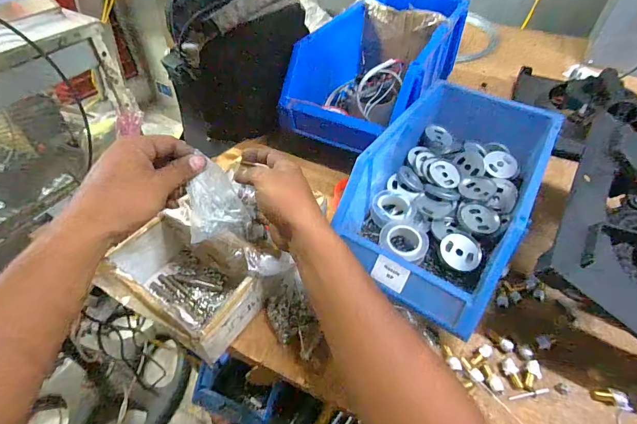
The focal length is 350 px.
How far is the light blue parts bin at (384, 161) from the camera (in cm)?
48.7
